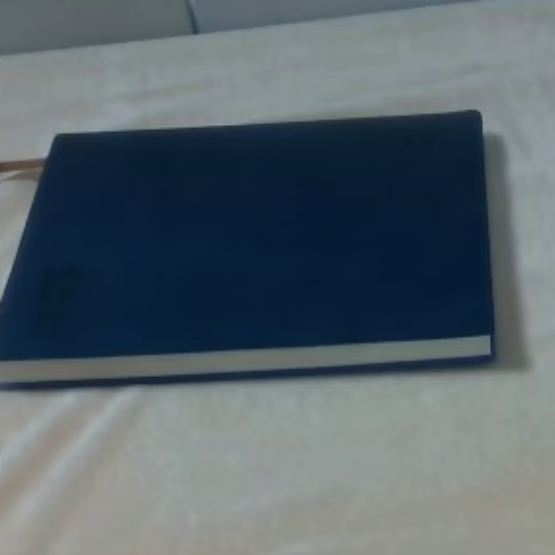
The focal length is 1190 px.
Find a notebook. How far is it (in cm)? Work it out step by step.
Pixel: (297, 248)
Opposite edges: (15, 263), (487, 237)
Size in pixels = √((487 − 15)² + (263 − 237)²) = 473 px
True size ≈ 20.8 cm
Depth = focal length × true size ÷ size in pixels = 1190 × 20.8 ÷ 473 = 52.3 cm
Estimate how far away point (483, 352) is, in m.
0.478
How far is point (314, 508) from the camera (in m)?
0.444
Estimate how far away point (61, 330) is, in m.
0.498
